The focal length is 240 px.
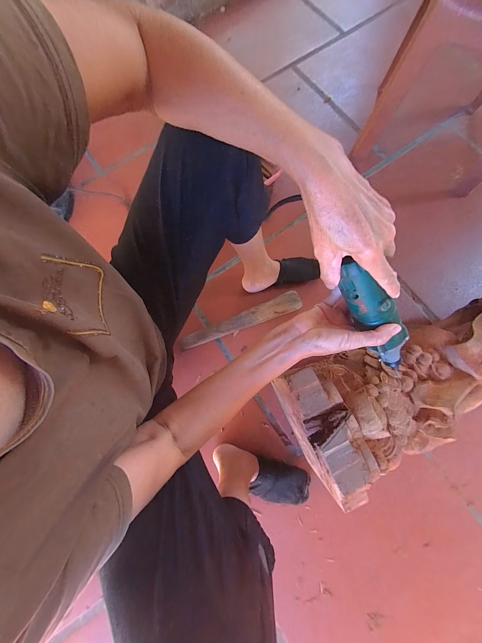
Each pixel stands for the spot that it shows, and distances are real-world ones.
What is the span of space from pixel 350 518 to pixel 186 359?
550 millimetres

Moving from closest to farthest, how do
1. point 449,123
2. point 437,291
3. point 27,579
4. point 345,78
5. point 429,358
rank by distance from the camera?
point 27,579 < point 429,358 < point 437,291 < point 449,123 < point 345,78

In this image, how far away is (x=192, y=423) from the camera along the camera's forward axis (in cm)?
31.0

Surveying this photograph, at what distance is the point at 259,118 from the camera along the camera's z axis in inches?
8.37

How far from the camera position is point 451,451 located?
1.974 feet

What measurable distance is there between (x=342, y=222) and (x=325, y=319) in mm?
158

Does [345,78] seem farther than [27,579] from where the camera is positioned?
Yes

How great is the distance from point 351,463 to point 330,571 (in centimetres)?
43.4

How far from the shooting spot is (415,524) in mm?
563

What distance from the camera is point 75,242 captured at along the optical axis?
8.65 inches

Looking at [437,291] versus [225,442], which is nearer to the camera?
[225,442]

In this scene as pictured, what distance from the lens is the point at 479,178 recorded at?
70.8 centimetres

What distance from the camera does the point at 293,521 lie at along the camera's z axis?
1.876ft

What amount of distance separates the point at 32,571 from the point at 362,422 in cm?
36.3

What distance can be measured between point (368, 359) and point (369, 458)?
0.157 meters

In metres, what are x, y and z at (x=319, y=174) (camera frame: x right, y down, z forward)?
(0.070, -0.130, 0.213)

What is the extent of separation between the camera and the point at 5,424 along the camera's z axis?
0.165 m

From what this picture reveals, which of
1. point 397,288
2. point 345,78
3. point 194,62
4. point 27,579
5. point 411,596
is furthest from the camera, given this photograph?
point 345,78

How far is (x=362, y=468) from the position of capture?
0.332 metres

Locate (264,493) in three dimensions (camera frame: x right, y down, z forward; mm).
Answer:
(54, 397, 560)

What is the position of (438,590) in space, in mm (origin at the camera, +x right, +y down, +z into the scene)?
(431, 587, 528)

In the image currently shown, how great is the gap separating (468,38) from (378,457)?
80.5 cm

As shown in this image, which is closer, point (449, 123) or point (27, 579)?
point (27, 579)
